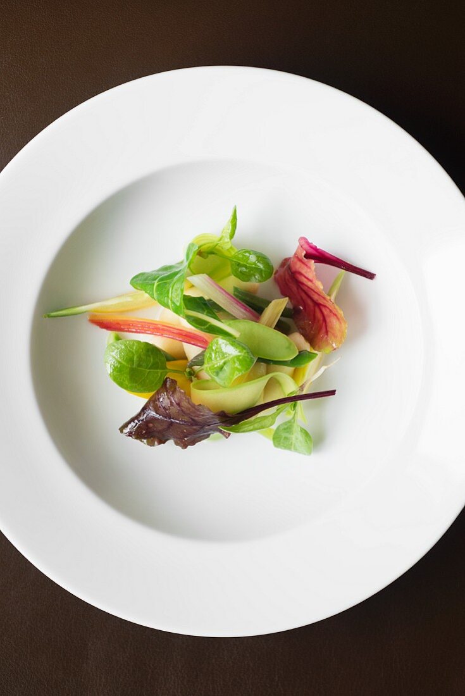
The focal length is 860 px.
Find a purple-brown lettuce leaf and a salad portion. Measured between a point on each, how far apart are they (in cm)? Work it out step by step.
Purple-brown lettuce leaf: at (191, 417), depth ≈ 39.0 cm
Salad portion: at (223, 341), depth ≈ 38.0 cm
Offset in the image plane ≈ 3.7 cm
Depth offset = 39.0 - 38.0 = 1.0 cm
Straight-line distance = sqrt(offset in the image plane^2 + depth offset^2) = sqrt(3.7^2 + 1.0^2) = 3.8 cm
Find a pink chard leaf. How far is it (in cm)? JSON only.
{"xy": [314, 297], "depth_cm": 40.3}
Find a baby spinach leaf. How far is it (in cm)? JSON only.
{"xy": [167, 282], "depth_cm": 38.1}
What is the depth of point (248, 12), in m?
0.433
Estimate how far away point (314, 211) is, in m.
0.415
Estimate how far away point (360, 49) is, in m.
0.433
